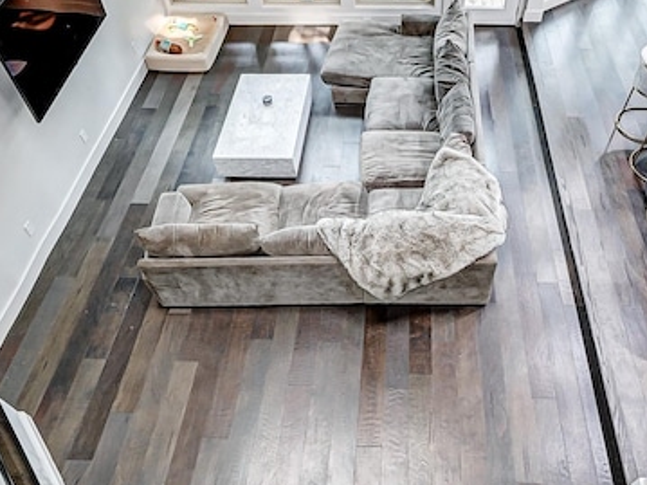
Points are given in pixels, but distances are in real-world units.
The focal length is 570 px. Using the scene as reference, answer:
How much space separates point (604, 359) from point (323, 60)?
12.4ft

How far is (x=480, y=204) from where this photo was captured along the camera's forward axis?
346 cm

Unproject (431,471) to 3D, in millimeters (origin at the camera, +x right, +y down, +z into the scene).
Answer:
(613, 1274, 3275)

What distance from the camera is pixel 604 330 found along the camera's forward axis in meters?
3.62

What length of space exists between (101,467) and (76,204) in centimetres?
221

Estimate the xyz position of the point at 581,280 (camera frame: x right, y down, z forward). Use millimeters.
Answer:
(1781, 257, 3869)

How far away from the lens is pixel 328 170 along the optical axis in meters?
4.83

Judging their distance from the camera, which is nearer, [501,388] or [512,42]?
[501,388]

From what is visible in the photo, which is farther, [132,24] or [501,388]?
[132,24]

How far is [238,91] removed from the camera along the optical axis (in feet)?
16.8

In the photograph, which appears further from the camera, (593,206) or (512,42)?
(512,42)

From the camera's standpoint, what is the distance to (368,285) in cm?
362

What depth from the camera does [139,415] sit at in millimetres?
3640

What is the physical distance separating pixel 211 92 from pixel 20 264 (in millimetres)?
2384

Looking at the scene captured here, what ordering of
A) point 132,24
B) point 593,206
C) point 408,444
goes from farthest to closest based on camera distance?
point 132,24
point 593,206
point 408,444

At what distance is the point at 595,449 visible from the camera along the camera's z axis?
326cm

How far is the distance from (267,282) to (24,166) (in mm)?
1979

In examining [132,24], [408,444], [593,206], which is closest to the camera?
[408,444]

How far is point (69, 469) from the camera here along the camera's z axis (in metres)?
3.46

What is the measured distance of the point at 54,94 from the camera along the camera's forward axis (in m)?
4.17

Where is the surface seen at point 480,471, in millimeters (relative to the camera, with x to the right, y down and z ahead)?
(882, 1270, 3245)

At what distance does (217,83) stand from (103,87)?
1.08m

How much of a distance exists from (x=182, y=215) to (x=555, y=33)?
431 cm
